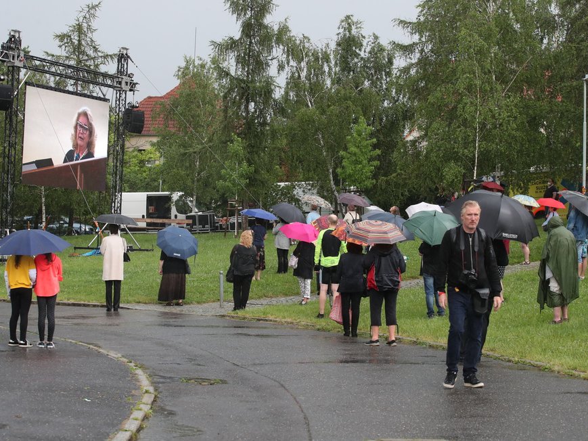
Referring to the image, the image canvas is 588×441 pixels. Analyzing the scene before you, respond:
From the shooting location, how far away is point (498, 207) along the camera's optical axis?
13204mm

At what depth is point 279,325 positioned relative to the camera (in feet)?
53.3

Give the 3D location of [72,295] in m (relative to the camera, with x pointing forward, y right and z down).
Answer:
(22.39, -5.54, 1.87)

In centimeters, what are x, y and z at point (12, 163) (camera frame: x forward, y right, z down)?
(3815, -1200, -244)

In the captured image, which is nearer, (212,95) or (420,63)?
(420,63)

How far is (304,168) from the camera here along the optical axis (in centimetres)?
5284

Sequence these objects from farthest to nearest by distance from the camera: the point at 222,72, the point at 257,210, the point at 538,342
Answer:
the point at 222,72, the point at 257,210, the point at 538,342

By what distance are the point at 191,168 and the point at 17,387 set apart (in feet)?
143

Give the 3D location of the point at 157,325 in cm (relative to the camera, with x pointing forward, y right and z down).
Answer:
(1665, -253, 195)

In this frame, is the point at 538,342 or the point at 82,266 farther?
the point at 82,266

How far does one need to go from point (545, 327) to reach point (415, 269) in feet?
39.8

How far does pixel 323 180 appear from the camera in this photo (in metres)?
53.3

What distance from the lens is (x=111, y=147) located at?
54.0m

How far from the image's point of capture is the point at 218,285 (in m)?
23.4

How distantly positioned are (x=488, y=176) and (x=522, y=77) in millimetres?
5257

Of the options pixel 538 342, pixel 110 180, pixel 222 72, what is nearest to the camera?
pixel 538 342

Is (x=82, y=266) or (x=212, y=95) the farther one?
(x=212, y=95)

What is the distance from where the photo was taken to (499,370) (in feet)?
35.1

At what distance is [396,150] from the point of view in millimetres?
48848

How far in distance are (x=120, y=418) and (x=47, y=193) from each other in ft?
144

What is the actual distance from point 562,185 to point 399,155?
8994 millimetres

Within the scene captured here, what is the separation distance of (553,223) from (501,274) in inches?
46.0

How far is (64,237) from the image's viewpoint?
49.8m
